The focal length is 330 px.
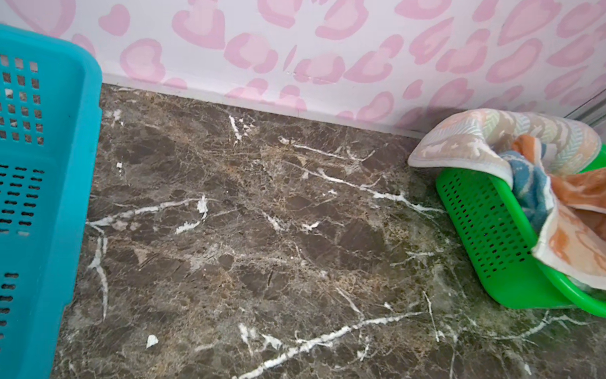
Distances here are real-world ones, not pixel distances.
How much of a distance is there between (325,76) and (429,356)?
0.364 metres

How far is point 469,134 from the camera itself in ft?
1.605

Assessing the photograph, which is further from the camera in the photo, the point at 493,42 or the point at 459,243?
the point at 493,42

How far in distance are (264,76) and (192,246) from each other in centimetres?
27.0

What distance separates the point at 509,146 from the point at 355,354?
0.387m

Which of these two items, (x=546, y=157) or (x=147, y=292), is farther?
(x=546, y=157)

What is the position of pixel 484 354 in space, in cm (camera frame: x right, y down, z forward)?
(20.2, 18.1, 43.6)

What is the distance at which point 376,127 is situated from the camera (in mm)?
615

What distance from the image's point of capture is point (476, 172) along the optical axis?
499 mm

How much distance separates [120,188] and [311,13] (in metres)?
0.306

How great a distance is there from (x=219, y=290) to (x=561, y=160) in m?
0.599

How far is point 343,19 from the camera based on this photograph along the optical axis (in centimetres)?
46.2

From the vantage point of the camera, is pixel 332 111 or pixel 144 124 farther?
pixel 332 111

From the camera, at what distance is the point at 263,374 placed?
0.939 feet

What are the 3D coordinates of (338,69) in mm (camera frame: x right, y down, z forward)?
(43, -159, 523)

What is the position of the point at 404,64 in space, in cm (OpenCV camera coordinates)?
(13.8, -16.8, 55.4)

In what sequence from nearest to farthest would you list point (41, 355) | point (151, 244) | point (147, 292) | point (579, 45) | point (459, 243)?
point (41, 355), point (147, 292), point (151, 244), point (459, 243), point (579, 45)

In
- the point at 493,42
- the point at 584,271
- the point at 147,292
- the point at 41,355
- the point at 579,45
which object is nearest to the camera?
the point at 41,355

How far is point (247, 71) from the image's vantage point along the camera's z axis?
472 mm

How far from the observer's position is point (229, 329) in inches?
11.47

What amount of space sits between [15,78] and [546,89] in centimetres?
78.1

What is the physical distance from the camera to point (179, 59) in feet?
1.386

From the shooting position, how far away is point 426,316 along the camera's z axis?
0.423m
